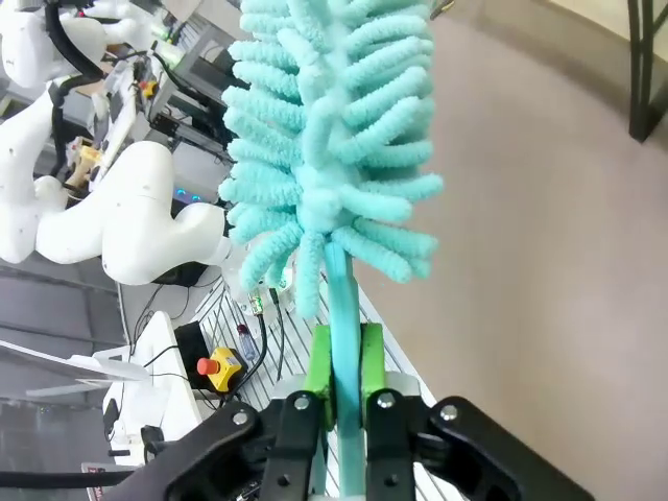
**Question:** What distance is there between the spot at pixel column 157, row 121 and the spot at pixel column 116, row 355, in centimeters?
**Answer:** Around 143.1 cm

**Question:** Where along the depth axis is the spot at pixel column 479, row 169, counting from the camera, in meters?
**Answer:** Around 0.453 m

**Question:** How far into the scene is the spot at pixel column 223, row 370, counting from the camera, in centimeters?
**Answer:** Around 80.5 cm

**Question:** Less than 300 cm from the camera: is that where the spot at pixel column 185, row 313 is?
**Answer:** Yes

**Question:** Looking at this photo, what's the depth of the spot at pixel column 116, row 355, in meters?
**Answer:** Around 0.918 m

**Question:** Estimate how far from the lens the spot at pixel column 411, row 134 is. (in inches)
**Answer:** Around 4.2 in

